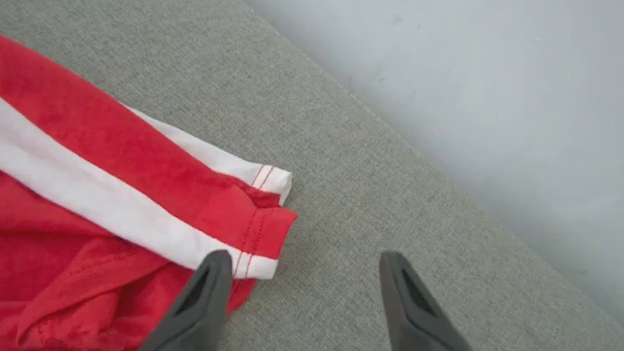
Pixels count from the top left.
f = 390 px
Looking through the camera, point (320, 1) is about 366 millimeters away.
In this image, the depth of point (584, 25) is roughly 244 millimeters.
Point (358, 16) has a depth from the camera of 351 millimeters.
The picture puts point (159, 90) at a depth of 248 millimeters.
From the lens, point (242, 159) is about 239 millimeters away.
From the lens, point (452, 166) is about 403 millimeters away.
Point (521, 82) appears at a camera distance of 296 millimeters.
